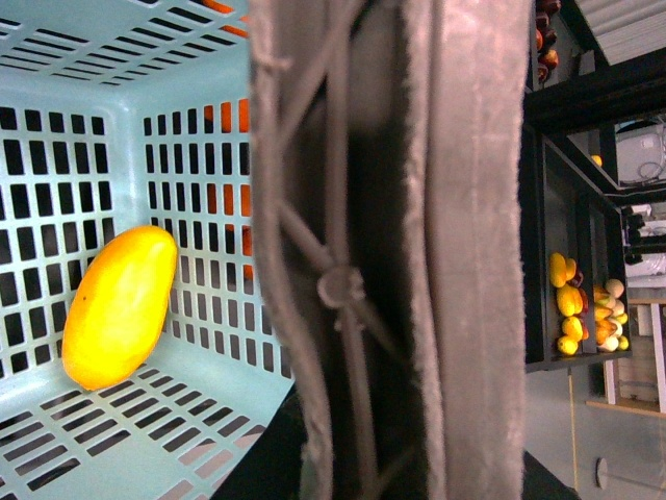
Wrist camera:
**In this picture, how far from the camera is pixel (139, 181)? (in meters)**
~0.310 m

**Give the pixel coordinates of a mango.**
(120, 306)

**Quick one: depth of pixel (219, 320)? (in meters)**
~0.301 m

